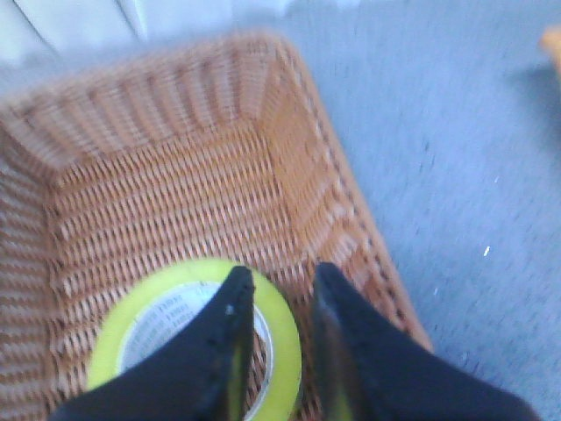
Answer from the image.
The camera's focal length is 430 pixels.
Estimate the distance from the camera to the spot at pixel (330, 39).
Depth: 42.4 cm.
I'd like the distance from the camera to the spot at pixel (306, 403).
About 25.8 cm.
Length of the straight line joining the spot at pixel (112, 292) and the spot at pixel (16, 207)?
They're about 8.8 cm apart.
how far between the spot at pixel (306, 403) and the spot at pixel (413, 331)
Best guess: 8.5 cm.
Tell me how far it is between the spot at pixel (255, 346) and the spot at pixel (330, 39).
~29.7 cm
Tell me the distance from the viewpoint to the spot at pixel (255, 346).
26.9 cm, roughly.
